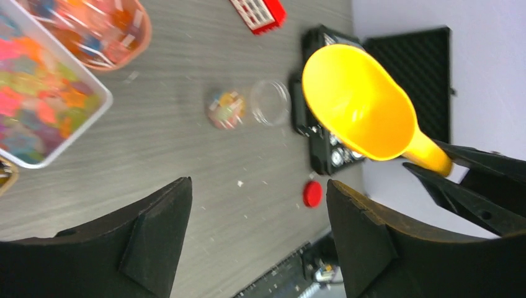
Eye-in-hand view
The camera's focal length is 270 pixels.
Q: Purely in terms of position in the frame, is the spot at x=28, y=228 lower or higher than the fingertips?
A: lower
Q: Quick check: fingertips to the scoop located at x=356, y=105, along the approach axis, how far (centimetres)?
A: approximately 9.3 cm
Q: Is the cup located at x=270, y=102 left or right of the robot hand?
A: right
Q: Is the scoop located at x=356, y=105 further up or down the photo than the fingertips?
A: up
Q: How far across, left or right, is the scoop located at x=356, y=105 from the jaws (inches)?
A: 3.2 in to the right
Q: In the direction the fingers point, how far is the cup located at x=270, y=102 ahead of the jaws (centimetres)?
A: approximately 20.6 cm
